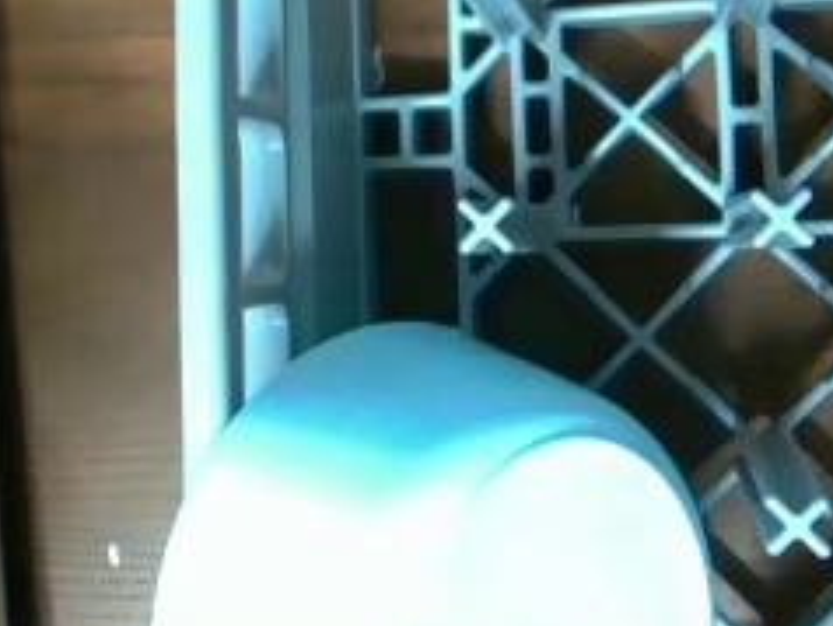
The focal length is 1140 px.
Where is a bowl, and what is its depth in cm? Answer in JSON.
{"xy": [435, 596], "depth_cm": 18.8}
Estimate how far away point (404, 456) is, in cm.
20.0
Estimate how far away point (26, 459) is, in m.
0.34
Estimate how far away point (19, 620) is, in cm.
34.2
